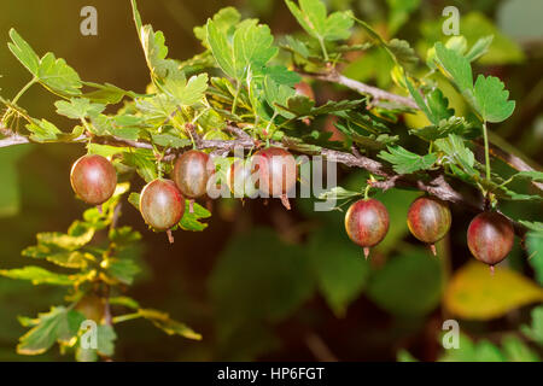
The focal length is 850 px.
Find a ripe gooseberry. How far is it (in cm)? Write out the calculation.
Position in the image: (490, 238)
Edges: (489, 211), (492, 272)
Span in the image = √((492 - 489)² + (272 - 211)²) = 61 px
Physical span ≈ 2.3 cm
Distance = focal length · physical span / span in the image = 850 · 2.3 / 61 = 32.0 cm
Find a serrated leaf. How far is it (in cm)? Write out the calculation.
Position in the image: (241, 48)
Edges: (209, 45), (276, 50)
Span in the image = √((276 - 209)² + (50 - 45)²) = 67 px
Physical span ≈ 2.6 cm
Distance = focal length · physical span / span in the image = 850 · 2.6 / 67 = 33.0 cm
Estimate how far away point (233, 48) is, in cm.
32.4
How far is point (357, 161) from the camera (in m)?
0.336
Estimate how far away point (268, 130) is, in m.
0.323
